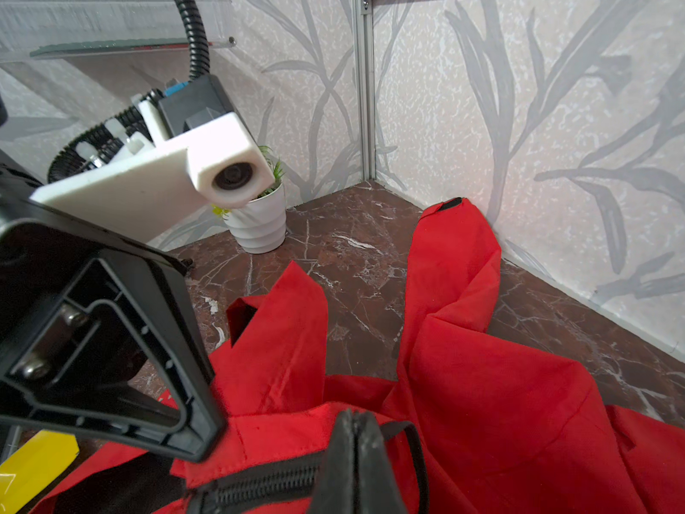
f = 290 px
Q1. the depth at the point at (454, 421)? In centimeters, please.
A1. 26.9

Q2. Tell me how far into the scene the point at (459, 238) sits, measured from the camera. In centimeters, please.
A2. 51.0

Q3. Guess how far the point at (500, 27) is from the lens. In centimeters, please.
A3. 42.6

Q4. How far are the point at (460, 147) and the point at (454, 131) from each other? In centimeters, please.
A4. 3.1

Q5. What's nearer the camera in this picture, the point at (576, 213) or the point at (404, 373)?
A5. point at (404, 373)

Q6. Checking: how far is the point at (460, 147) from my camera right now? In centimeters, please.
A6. 56.0

